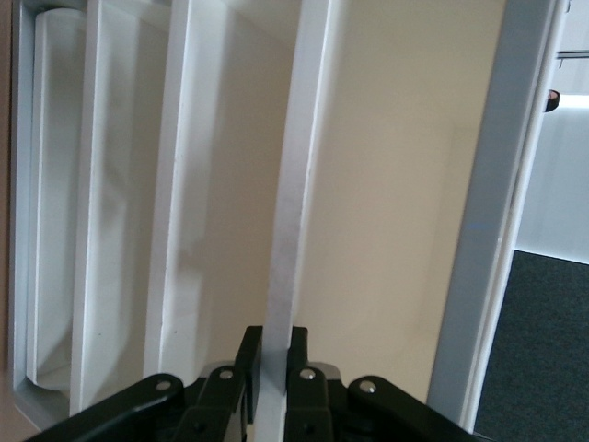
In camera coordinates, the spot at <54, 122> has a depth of 232 millimetres.
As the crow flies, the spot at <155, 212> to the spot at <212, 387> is 91 millimetres.
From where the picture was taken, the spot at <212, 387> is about 109 millimetres away.
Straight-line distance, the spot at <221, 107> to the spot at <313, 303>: 112 millimetres.
